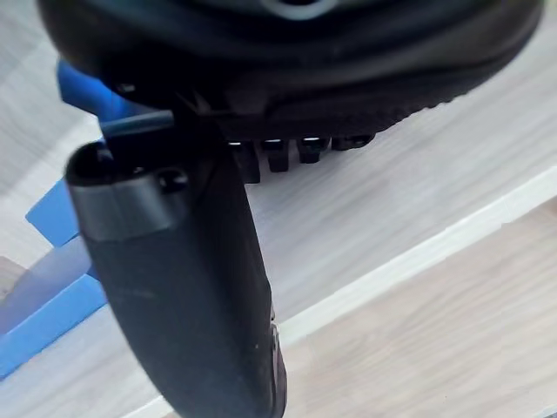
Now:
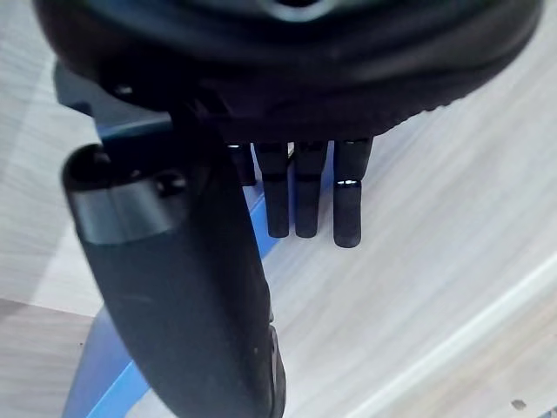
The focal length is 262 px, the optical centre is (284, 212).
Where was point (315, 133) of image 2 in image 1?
on the gripper
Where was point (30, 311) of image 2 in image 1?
out of view
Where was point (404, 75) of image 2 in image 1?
on the gripper
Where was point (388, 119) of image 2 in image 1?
on the gripper
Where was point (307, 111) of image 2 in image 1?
on the gripper
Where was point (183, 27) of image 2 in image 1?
on the gripper
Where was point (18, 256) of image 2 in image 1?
out of view
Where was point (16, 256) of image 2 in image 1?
out of view
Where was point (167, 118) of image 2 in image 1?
on the gripper
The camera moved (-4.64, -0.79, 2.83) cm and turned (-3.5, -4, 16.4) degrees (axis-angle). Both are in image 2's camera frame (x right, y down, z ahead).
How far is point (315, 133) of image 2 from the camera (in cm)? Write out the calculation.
In image 1: it moves with the camera, so can't triangulate
Depth by eye ≈ 6.7 cm
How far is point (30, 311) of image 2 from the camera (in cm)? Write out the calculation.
In image 1: out of view, so can't triangulate
Depth by eye ≈ 41.7 cm
